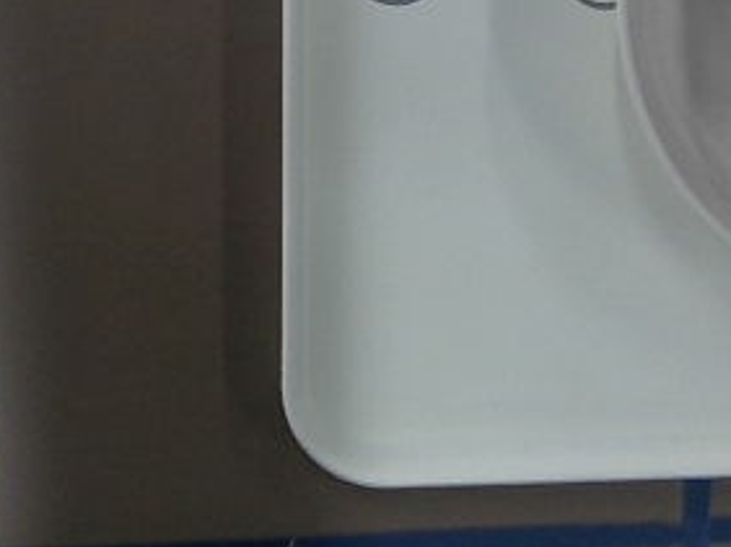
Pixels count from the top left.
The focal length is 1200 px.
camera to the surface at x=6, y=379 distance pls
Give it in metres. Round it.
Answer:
Roughly 0.37 m.
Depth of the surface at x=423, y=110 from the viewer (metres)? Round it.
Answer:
0.38 m.
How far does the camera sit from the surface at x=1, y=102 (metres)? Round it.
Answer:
Its depth is about 0.35 m.
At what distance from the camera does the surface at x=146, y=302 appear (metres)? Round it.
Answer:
Looks like 0.37 m.
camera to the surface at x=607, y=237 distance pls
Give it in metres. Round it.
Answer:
About 0.40 m.
